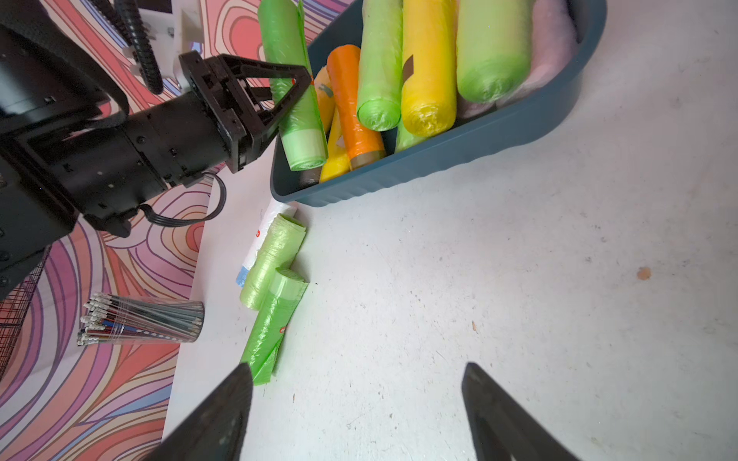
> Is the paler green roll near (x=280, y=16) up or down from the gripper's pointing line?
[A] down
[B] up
[B] up
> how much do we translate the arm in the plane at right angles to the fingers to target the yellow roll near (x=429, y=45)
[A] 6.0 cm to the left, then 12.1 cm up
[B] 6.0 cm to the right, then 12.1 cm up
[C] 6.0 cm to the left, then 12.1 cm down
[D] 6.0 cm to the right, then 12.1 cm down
[B] 6.0 cm to the right, then 12.1 cm up
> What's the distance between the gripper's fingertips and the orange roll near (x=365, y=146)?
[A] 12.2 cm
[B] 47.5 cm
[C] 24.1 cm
[C] 24.1 cm
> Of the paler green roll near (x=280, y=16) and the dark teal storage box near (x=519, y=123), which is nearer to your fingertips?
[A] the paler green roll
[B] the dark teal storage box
[B] the dark teal storage box
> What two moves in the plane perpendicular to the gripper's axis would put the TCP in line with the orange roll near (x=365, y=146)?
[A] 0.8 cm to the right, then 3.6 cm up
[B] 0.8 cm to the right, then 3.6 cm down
[A] 0.8 cm to the right, then 3.6 cm up
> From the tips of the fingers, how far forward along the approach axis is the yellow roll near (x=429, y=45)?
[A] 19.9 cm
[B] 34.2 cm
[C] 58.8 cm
[A] 19.9 cm
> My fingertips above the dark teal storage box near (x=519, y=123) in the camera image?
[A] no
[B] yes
[A] no
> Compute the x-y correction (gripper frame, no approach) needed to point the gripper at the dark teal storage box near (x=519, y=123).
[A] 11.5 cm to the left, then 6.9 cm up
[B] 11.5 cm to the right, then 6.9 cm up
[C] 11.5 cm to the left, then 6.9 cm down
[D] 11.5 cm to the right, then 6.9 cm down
[B] 11.5 cm to the right, then 6.9 cm up
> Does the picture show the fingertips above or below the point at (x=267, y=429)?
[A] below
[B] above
[B] above
